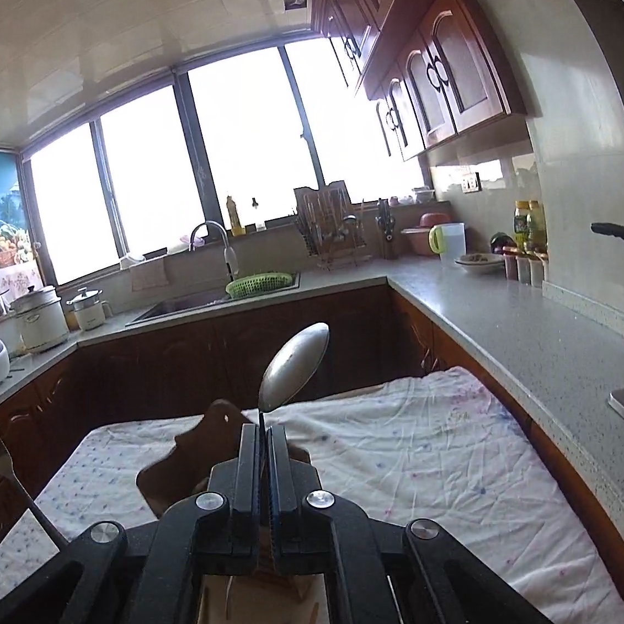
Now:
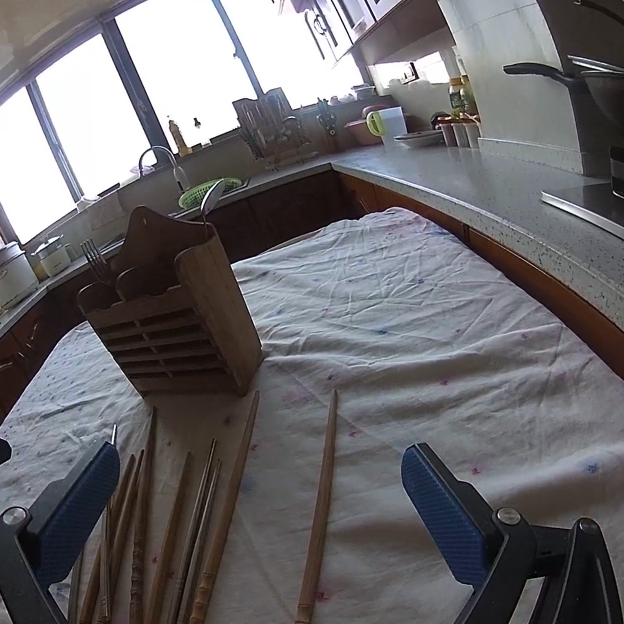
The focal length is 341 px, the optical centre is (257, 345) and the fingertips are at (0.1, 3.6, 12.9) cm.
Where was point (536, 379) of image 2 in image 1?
[559, 618]
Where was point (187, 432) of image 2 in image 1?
out of view
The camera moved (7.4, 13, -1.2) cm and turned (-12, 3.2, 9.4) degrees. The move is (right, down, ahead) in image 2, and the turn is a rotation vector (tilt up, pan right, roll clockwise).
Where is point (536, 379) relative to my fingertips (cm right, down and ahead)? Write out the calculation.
Same point in image 1: (559, 618)
Lens distortion: too large to triangulate
Estimated depth ≈ 18.6 cm
Right of the camera ≈ 20.3 cm
Down from the camera ≈ 2.5 cm
From the fingertips = (right, down, depth) - fingertips = (20.3, 2.5, 18.6) - (0.1, 3.6, 12.9) = (20.2, -1.1, 5.7) cm
If I closed now, would that point be between the fingertips? no
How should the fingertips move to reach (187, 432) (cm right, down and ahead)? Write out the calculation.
Same point in image 1: out of view, so can't triangulate
Estimated depth ≈ 29.9 cm
Right of the camera ≈ -6.4 cm
Down from the camera ≈ 8.0 cm
From the fingertips = (right, down, depth) - fingertips = (-6.4, 8.0, 29.9) - (0.1, 3.6, 12.9) = (-6.5, 4.4, 17.0) cm
If I closed now, would that point be between the fingertips? no
